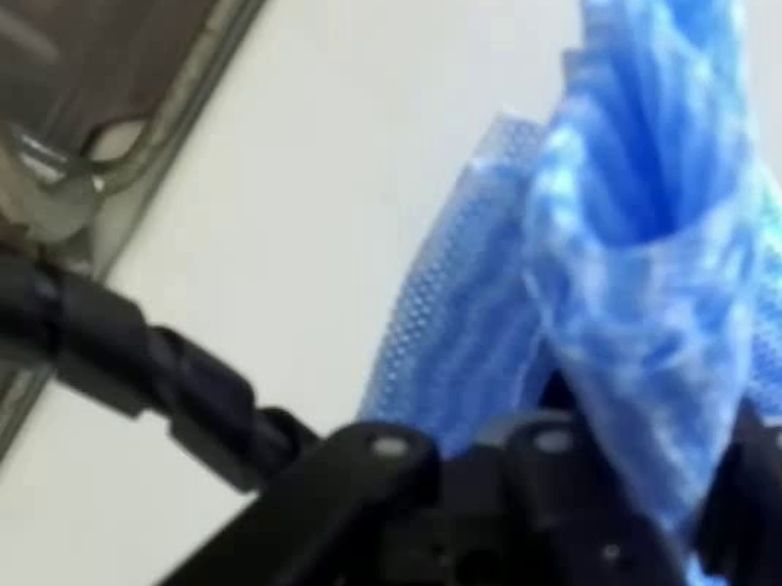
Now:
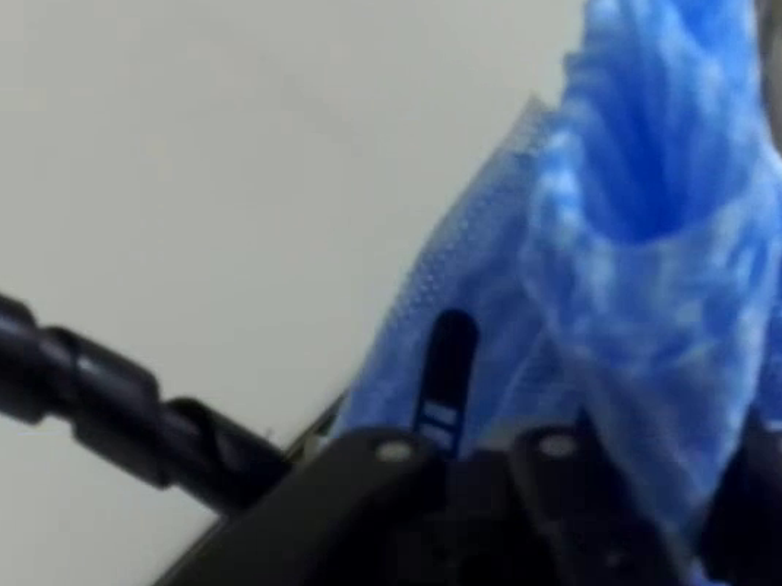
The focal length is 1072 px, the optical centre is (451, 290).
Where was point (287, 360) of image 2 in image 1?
out of view
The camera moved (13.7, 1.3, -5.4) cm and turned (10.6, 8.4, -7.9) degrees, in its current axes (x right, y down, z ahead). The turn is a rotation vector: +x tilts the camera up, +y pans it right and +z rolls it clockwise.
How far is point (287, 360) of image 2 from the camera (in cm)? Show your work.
In image 1: out of view, so can't triangulate
Estimated depth ≈ 28.1 cm
